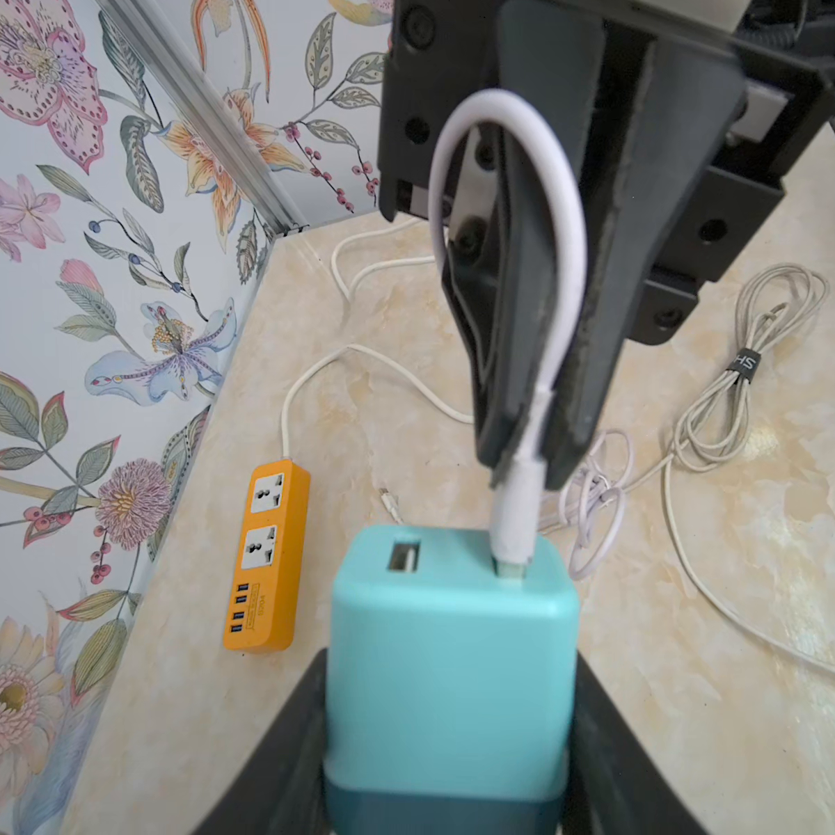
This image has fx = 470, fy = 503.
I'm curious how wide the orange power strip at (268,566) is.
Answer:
Best guess: 5.8 cm.
